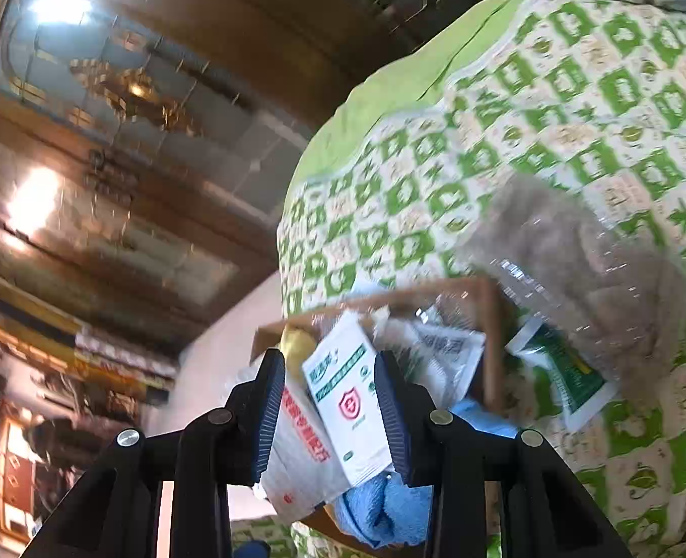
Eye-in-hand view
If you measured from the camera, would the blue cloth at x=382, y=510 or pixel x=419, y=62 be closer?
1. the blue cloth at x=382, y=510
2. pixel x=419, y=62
1
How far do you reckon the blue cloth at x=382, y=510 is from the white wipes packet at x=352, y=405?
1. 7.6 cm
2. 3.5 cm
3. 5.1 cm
1
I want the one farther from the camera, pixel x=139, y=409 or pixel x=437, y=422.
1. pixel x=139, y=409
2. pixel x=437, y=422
1
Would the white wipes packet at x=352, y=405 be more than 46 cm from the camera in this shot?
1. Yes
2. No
2
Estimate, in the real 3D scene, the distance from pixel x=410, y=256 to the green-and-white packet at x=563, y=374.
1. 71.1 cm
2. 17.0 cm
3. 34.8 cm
2
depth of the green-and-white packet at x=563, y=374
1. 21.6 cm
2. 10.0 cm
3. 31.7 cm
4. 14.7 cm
4
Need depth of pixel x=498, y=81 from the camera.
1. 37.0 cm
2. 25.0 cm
2
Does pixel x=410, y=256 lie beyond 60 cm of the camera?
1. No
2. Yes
1
